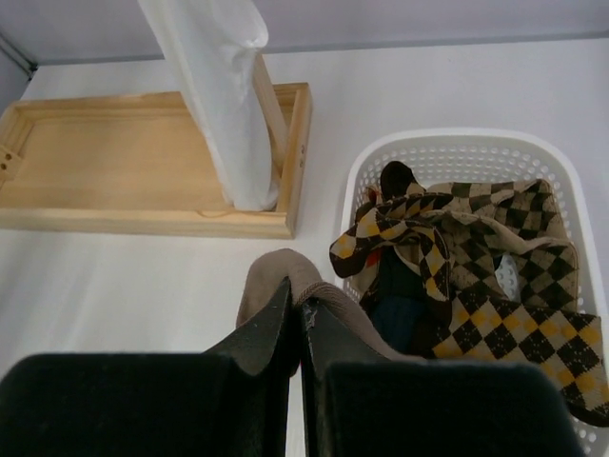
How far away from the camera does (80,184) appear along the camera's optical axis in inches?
24.67

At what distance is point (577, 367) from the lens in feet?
1.017

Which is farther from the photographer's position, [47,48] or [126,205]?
[47,48]

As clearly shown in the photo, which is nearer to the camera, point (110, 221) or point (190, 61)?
point (190, 61)

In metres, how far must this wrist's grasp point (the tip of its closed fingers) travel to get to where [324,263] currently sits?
0.341

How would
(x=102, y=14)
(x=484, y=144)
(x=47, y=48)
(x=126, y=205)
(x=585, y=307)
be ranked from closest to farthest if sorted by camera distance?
(x=585, y=307) < (x=484, y=144) < (x=126, y=205) < (x=102, y=14) < (x=47, y=48)

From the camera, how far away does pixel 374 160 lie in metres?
0.452

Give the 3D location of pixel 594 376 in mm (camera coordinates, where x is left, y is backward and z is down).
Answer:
(-237, -301, 118)

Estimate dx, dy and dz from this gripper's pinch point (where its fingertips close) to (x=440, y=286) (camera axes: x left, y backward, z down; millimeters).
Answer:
(-125, -184, 29)

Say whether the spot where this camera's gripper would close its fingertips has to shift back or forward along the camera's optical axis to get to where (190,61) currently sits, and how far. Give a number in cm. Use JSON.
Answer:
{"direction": "forward", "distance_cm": 10.4}

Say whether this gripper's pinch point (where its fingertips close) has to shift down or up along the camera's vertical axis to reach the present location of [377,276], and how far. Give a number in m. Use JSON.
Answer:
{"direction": "down", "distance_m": 0.030}

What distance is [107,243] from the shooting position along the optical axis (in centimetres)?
56.9

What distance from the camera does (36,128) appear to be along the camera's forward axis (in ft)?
2.328

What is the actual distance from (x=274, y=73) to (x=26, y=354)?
0.580 metres

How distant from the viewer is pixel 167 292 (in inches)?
20.22

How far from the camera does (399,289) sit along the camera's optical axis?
0.401 m

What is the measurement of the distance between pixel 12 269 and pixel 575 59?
92.2cm

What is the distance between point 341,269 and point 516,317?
6.72 inches

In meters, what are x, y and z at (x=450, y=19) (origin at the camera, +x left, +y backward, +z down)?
(-0.238, -0.599, -0.344)

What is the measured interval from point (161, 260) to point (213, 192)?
0.125m

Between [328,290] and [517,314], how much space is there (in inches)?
11.75

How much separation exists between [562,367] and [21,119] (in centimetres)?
90.0

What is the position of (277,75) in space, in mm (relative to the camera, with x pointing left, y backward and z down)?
(47, -653, -274)

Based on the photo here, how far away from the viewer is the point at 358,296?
0.405 meters

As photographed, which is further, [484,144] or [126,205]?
[126,205]

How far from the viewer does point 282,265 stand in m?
0.153

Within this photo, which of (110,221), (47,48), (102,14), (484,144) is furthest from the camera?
(47,48)
